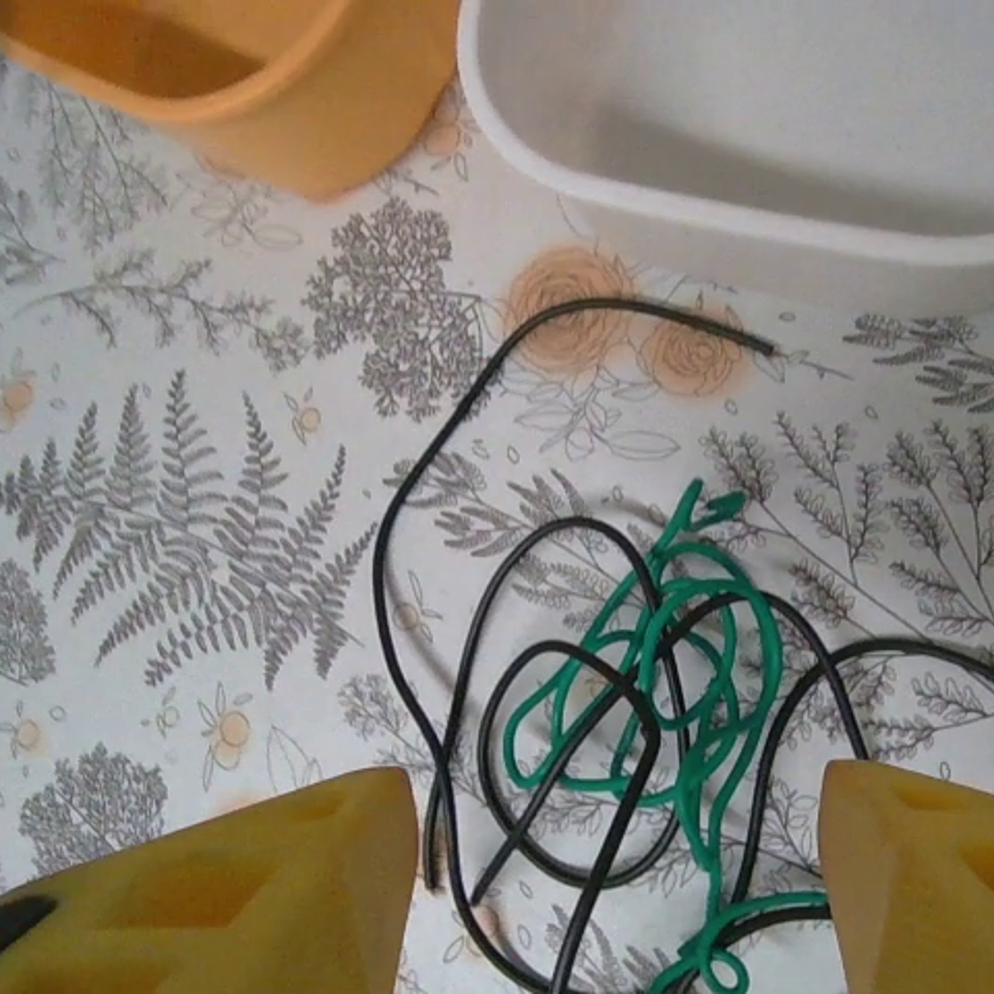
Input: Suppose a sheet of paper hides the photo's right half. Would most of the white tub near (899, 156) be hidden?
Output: Yes
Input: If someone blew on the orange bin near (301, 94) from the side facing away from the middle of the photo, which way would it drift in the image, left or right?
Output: Right
